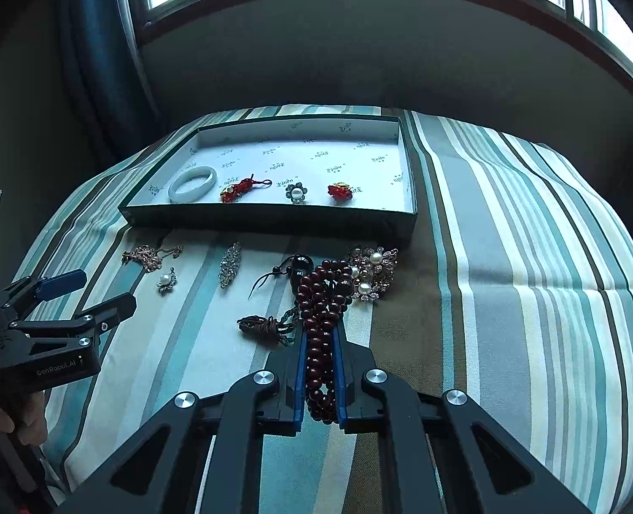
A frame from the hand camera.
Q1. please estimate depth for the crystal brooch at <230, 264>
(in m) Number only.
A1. 0.206

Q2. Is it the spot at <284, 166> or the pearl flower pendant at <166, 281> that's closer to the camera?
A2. pearl flower pendant at <166, 281>

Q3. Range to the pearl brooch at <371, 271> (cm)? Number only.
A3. 18.5

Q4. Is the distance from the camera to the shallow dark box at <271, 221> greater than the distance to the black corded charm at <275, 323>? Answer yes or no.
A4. Yes.

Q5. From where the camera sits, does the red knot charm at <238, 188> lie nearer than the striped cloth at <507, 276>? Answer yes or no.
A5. No.

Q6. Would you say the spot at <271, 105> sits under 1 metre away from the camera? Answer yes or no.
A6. Yes.

